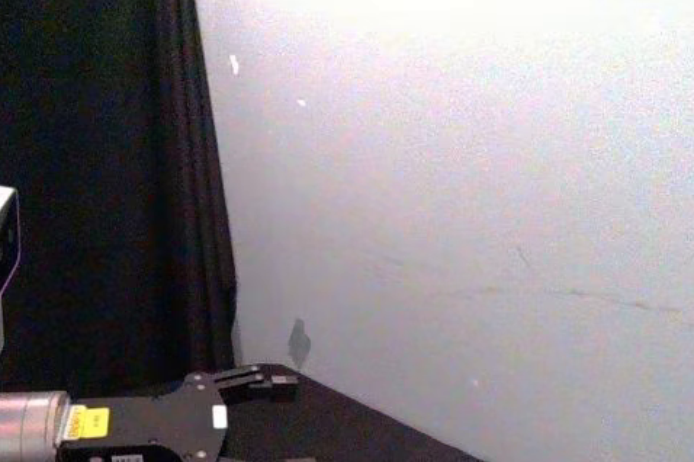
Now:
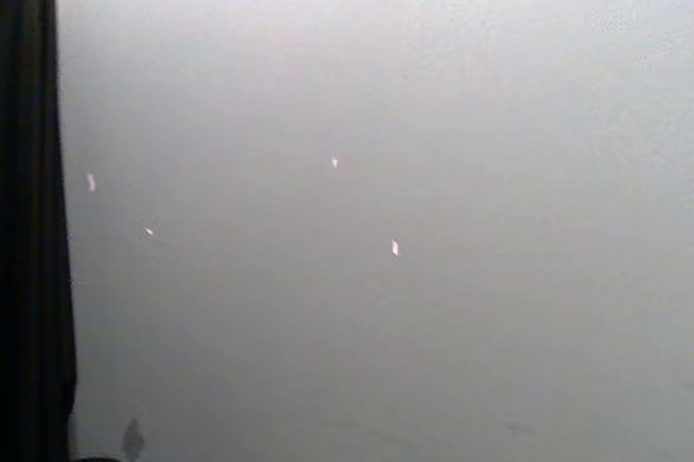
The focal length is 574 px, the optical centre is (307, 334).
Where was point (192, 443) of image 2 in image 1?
[364, 339]
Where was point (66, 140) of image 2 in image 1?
[204, 24]
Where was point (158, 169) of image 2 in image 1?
[307, 23]
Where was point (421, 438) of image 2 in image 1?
[690, 297]
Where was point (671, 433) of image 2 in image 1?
out of view
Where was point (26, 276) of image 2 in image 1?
[179, 179]
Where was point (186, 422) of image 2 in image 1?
[356, 315]
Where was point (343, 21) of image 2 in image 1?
out of view
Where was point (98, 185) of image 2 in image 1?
[241, 65]
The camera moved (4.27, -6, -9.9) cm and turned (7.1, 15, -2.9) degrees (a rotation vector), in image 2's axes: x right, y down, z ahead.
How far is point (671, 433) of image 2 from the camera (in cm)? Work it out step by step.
Same point in image 1: out of view, so can't triangulate
Depth by eye ≈ 38.3 cm
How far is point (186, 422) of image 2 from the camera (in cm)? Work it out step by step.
Same point in image 1: (356, 315)
Lens distortion: small
With the camera's turn undone = (356, 315) rotated by (-7.1, -15, 2.9) degrees = (203, 386)
Parallax in y = 386 − 422 = -36 px
Pixels from centre = 386 − 334 = 52 px
Depth = (focal length × move down − pixels from centre × move ahead) ÷ parallax = (574 × (-6) − 52 × (-9.9)) ÷ (-36) = (-3444 − (-514.8)) ÷ (-36) = -2929.2 ÷ (-36) = 81.4 cm
